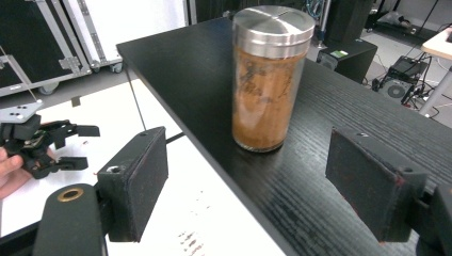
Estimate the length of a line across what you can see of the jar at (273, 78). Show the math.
Physical size ≈ 4.3 cm
Edge pixels: (235, 78), (300, 78)
Size in the image = 300 - 235 = 65 px
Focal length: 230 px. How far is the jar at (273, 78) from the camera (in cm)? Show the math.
Depth = focal length × physical size / size in the image = 230 × 4.3 / 65 = 15.2 cm
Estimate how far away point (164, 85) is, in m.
0.266
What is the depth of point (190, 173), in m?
0.436
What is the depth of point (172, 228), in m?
0.361
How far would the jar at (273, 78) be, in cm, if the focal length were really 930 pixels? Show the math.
Depth = focal length × physical size / size in the image = 930 × 4.3 / 65 = 61.5 cm
